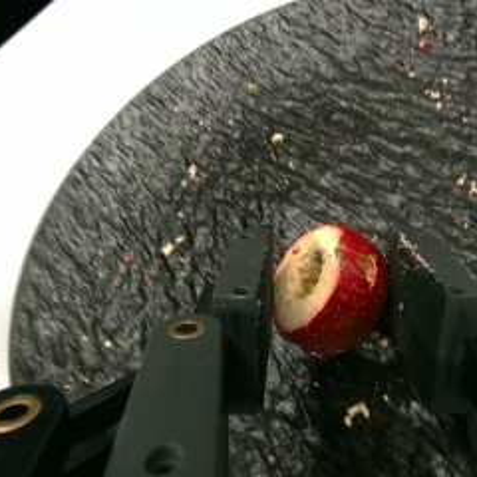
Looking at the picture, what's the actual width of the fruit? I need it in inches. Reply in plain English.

Roughly 1.0 inches.

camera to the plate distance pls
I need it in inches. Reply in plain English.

The plate sits about 5.2 inches away.

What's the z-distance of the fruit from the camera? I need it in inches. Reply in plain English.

About 3.4 inches from the camera.

